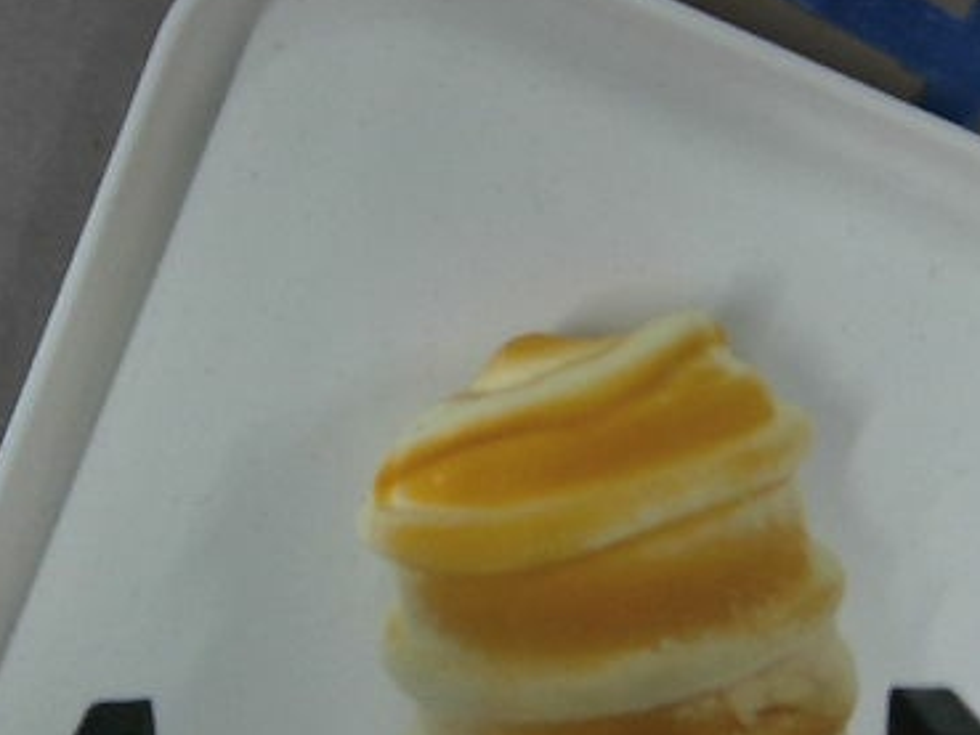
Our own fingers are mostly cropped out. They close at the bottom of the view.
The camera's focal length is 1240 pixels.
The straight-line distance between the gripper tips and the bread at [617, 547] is 0.026 m.
